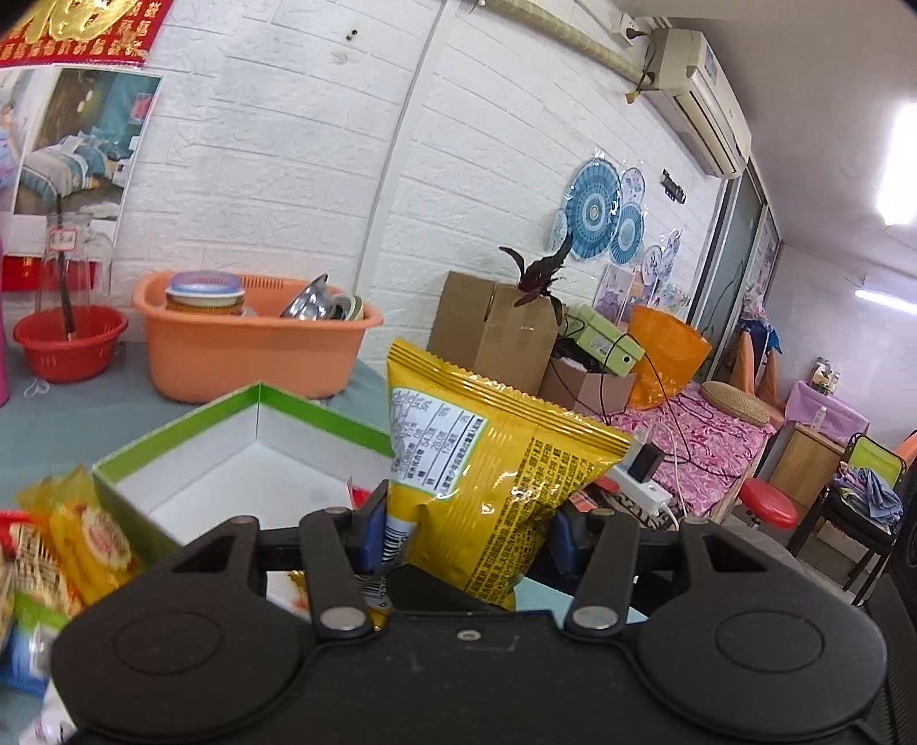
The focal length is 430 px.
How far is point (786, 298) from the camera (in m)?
2.785
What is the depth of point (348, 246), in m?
0.717
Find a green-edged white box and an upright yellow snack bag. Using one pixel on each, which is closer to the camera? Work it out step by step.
Green-edged white box: at (253, 453), depth ~ 38.4 cm
Upright yellow snack bag: at (493, 459), depth ~ 12.3 cm
Compare the depths: 12.3 < 38.4
Closer: upright yellow snack bag
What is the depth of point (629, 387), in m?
1.132
